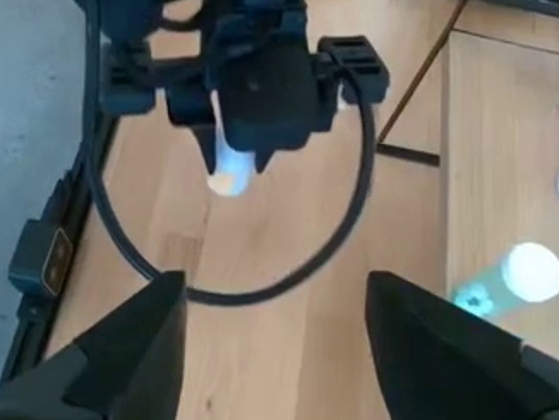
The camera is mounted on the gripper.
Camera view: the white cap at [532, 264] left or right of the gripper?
My answer: right.
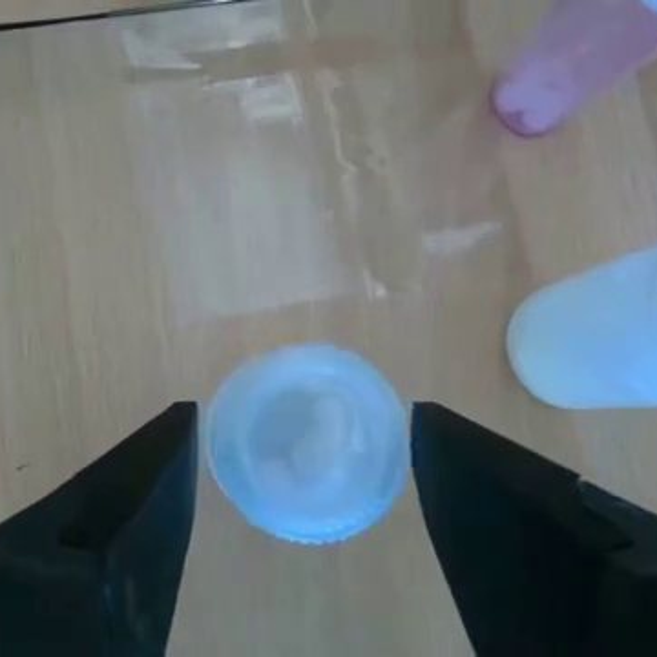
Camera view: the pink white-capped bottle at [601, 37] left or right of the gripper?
My answer: right.
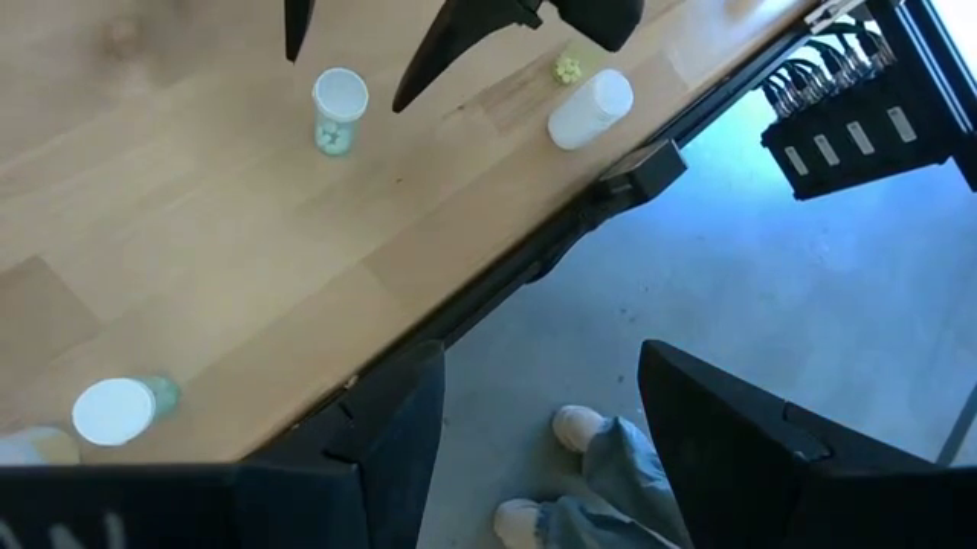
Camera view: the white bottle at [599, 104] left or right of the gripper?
My answer: right.
